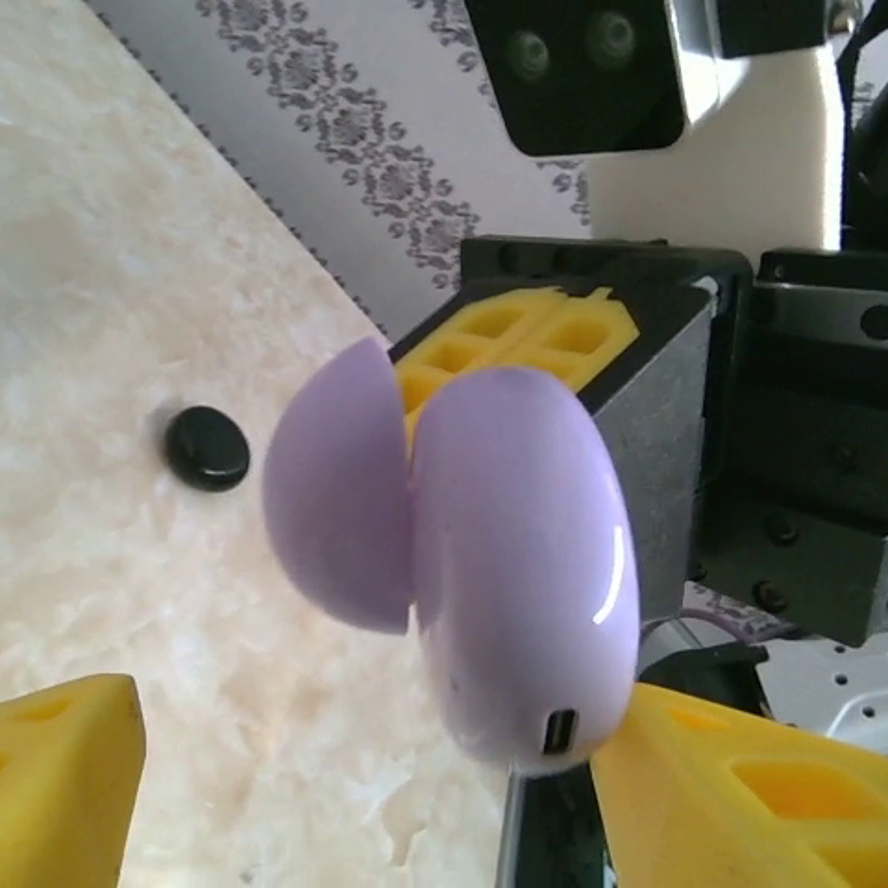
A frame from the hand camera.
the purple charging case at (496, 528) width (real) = 0.050 m
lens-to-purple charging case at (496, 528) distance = 0.070 m
